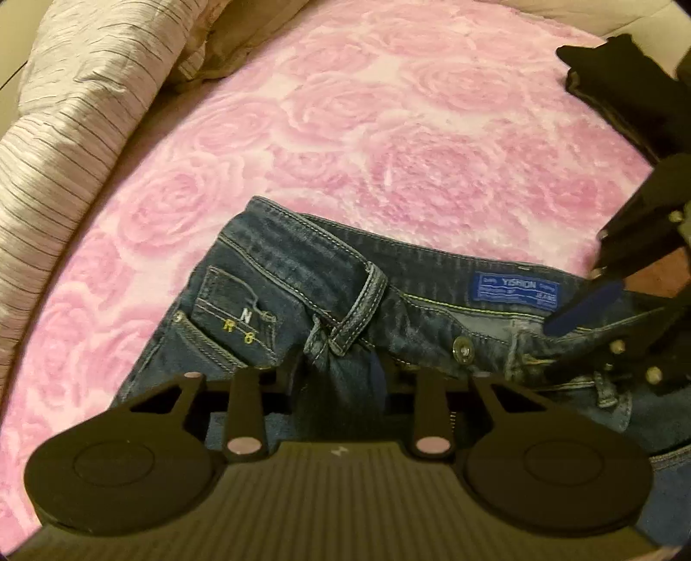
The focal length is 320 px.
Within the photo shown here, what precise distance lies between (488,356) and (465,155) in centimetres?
15.9

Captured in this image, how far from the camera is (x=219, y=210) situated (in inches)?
9.69

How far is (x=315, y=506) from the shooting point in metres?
0.045

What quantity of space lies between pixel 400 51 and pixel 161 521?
0.441 meters

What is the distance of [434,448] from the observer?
60 mm

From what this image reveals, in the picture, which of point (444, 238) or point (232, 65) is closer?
point (444, 238)

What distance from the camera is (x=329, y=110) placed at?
27.9 cm

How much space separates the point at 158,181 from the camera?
27.3 centimetres

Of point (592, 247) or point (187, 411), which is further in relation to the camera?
point (592, 247)

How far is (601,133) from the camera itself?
216 millimetres

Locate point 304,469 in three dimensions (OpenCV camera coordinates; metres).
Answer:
(-0.008, 0.035, 0.055)

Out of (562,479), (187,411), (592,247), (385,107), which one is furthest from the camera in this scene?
(385,107)

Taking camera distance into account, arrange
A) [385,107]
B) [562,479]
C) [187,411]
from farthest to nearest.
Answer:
[385,107]
[187,411]
[562,479]

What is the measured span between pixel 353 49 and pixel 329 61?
0.039 m

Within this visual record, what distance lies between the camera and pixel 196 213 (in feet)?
0.819

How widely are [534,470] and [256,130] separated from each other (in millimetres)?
327

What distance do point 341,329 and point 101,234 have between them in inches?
10.50

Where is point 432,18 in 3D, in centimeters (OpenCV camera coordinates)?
(13.4, -41.3, 35.3)

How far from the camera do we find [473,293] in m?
0.172

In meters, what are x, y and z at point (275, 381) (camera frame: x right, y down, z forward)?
(-0.023, 0.031, 0.103)

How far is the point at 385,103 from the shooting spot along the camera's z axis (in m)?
0.271

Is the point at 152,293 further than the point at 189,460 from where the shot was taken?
Yes

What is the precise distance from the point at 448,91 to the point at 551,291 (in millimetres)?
224
